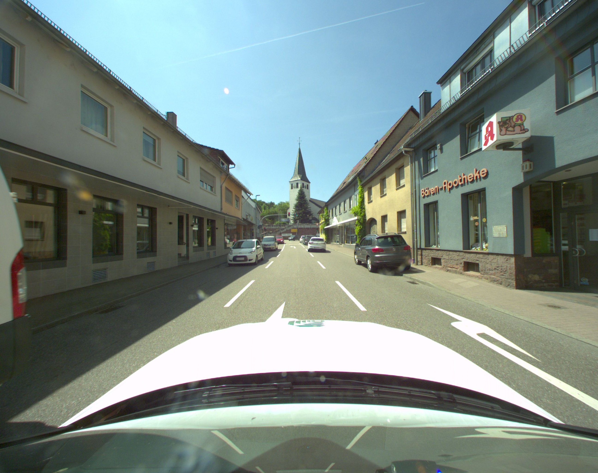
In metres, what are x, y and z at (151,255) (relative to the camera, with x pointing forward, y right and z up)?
(9.75, -6.60, -0.87)

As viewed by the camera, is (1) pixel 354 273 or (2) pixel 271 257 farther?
(2) pixel 271 257

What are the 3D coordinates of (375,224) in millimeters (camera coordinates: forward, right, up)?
(18037, 5864, 831)

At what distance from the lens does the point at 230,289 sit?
673cm

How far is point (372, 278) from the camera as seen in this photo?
847 cm

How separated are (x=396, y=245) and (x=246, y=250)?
26.3 feet

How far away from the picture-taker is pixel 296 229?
7411 cm

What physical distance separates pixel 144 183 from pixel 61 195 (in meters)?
8.44

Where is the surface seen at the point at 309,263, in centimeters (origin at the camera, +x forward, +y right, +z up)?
(1253, 37, -155)

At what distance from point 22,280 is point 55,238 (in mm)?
447

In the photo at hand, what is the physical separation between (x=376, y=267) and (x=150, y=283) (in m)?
8.75

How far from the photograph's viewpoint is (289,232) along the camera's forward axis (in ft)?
245

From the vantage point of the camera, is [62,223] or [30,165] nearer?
[30,165]

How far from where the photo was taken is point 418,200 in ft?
37.0

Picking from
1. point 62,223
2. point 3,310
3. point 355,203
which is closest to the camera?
point 3,310

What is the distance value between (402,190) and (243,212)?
61.1 feet

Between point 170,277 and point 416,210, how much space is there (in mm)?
11597

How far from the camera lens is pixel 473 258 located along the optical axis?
794 cm

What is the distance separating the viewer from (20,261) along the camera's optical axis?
1.92m

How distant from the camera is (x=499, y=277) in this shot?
696 centimetres

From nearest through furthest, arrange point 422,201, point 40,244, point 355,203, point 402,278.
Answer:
point 40,244, point 402,278, point 422,201, point 355,203

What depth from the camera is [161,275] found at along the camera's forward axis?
9.05 m

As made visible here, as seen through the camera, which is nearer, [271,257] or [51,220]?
[51,220]
